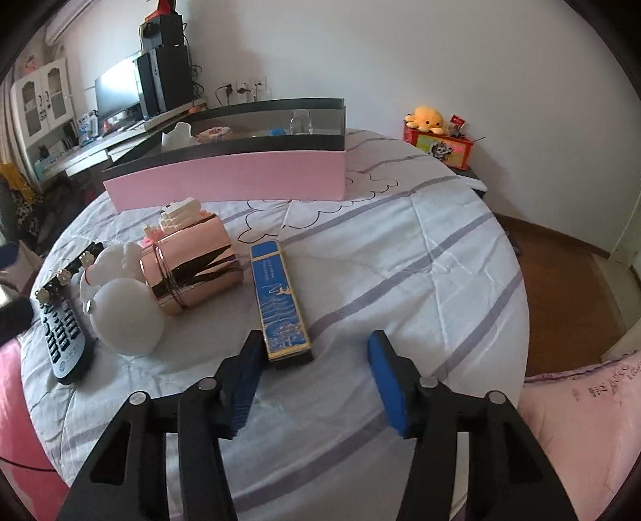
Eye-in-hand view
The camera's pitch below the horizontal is 45°.
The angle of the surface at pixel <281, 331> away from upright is 88°.
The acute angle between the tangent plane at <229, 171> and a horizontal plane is 88°.
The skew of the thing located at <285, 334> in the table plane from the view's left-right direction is 72°.
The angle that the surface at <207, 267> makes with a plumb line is 30°.
